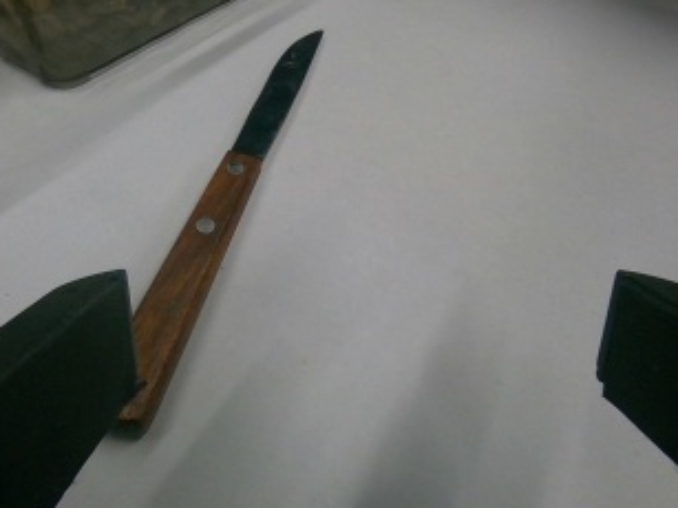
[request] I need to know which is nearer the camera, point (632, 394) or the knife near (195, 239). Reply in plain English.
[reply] Of the knife near (195, 239) and point (632, 394), the one nearer the lens is point (632, 394).
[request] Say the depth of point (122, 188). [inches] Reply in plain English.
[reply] Seen from the camera, point (122, 188) lies at a depth of 6 inches.
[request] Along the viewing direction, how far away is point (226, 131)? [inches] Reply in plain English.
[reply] As far as I can tell, point (226, 131) is 7 inches from the camera.
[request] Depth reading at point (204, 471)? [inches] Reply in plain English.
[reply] Point (204, 471) has a depth from the camera of 4 inches.
